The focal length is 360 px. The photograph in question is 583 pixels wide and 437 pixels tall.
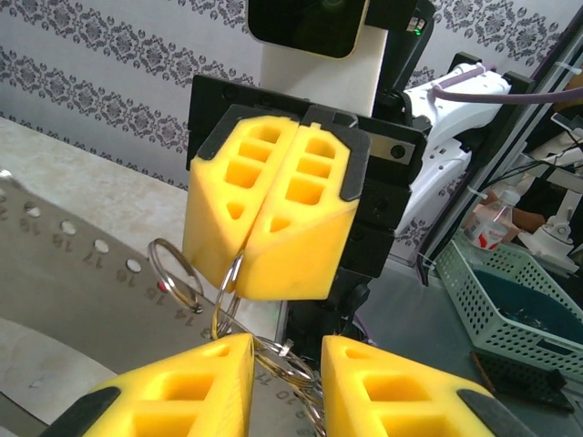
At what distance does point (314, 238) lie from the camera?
0.312 feet

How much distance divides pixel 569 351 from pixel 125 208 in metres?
0.79

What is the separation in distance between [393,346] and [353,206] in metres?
0.52

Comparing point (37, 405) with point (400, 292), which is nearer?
point (37, 405)

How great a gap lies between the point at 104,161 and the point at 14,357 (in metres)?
0.44

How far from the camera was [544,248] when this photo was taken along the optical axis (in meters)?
1.14

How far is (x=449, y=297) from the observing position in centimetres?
74.3

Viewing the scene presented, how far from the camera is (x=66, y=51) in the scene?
683 mm

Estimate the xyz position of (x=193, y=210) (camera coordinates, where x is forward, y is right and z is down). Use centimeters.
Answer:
(10.2, -2.6, -0.3)

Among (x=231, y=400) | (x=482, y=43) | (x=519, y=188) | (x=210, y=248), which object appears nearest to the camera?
(x=231, y=400)

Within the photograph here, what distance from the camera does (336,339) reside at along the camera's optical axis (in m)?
0.09

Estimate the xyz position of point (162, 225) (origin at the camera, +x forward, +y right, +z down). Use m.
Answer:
(0.592, -0.203, 0.006)

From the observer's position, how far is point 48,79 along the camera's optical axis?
71.2cm

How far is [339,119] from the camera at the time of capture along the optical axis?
0.14 meters

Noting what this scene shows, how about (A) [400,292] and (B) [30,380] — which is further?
(A) [400,292]

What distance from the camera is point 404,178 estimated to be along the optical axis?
15.6 cm

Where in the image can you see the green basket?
(510, 301)
